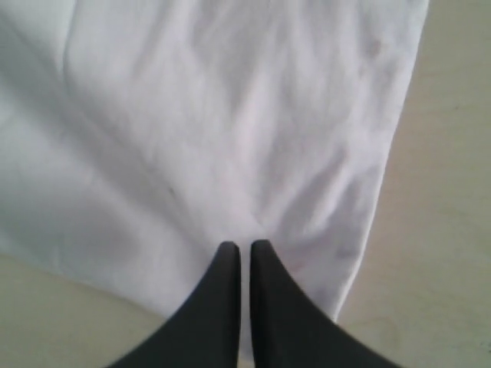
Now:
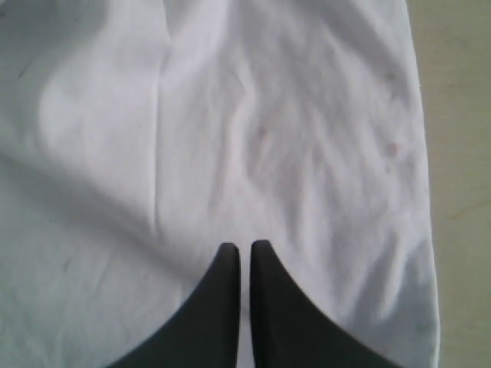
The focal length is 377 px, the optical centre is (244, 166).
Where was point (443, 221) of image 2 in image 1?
hidden
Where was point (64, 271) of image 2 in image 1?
out of view
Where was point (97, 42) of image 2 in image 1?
out of view
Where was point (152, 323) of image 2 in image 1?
out of view
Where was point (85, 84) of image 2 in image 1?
out of view
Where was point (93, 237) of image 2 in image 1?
out of view
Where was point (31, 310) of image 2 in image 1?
out of view
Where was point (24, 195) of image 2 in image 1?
out of view
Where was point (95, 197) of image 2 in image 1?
out of view
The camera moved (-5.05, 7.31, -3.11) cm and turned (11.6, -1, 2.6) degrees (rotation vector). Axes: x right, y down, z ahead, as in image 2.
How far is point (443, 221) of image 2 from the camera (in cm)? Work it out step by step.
Same point in image 1: hidden, so can't triangulate
Depth ≈ 16.9 cm
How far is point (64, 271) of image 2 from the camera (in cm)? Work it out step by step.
Same point in image 1: out of view, so can't triangulate
Depth ≈ 18.9 cm
